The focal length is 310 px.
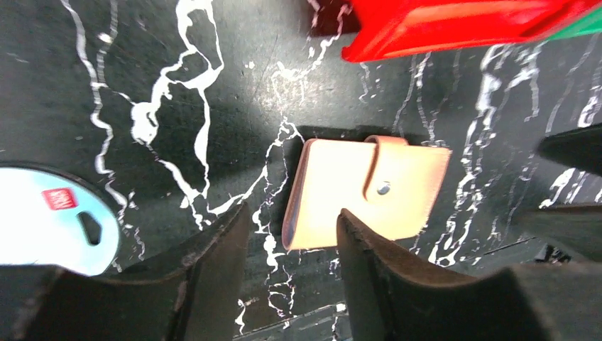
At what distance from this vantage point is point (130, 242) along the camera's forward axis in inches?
6.76

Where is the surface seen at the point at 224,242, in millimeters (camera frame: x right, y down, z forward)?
(-23, 22, 98)

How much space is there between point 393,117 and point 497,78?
0.085 meters

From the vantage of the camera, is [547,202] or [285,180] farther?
[547,202]

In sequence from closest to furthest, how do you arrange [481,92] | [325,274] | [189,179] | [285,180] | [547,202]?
[189,179] → [285,180] → [481,92] → [325,274] → [547,202]

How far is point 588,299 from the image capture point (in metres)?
0.031

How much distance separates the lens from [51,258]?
15.7cm

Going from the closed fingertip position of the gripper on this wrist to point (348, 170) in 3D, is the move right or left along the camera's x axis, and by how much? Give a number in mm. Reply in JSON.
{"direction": "right", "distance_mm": 34}

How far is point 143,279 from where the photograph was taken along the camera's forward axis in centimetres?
5.8

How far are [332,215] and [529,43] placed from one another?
0.585ft

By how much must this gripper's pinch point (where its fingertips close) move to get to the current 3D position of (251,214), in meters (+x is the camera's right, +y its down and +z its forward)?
(-0.025, 0.008, 0.043)

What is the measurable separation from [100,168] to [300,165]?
102 millimetres

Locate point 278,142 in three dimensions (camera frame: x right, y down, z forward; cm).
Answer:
(-1.0, -1.8, 17.5)

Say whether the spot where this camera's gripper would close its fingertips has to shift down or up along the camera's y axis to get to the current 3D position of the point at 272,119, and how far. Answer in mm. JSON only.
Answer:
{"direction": "up", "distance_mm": 47}

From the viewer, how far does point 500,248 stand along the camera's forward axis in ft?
1.112

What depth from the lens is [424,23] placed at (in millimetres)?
120

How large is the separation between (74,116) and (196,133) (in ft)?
0.171

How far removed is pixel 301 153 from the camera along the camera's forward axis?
183 millimetres

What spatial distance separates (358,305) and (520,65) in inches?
8.54

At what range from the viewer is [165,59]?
0.442 ft

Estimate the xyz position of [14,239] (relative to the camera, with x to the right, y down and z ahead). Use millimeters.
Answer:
(-135, 31, 145)

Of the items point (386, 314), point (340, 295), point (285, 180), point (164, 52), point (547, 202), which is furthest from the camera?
point (547, 202)

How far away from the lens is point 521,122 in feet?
0.800

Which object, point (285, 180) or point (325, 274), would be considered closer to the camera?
point (285, 180)

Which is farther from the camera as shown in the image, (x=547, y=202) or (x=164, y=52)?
(x=547, y=202)

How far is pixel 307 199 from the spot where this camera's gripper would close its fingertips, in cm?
3.1

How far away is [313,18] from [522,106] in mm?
190
